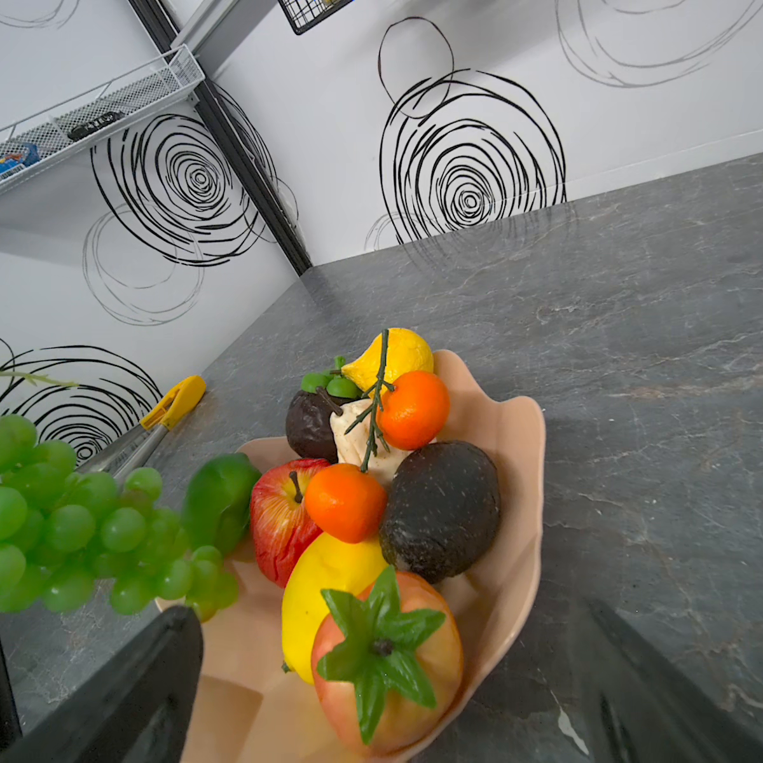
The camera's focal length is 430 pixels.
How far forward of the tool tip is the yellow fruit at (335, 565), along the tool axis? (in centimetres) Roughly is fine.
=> Around 9 centimetres forward.
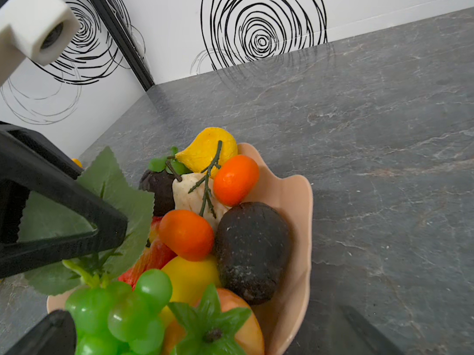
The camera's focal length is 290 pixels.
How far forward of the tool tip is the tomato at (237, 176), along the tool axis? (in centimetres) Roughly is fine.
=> Around 14 centimetres forward.
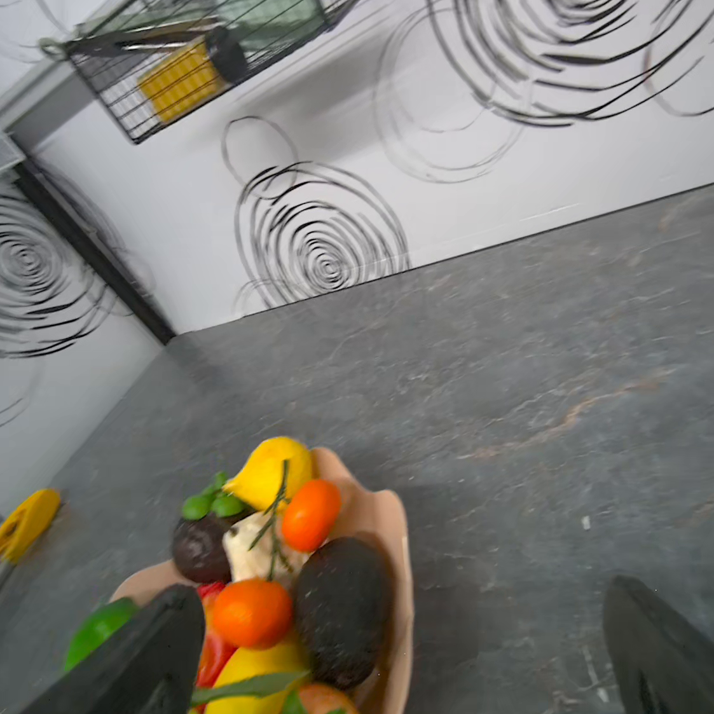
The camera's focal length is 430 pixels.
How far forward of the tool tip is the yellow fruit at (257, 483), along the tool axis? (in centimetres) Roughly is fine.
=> Around 17 centimetres forward.
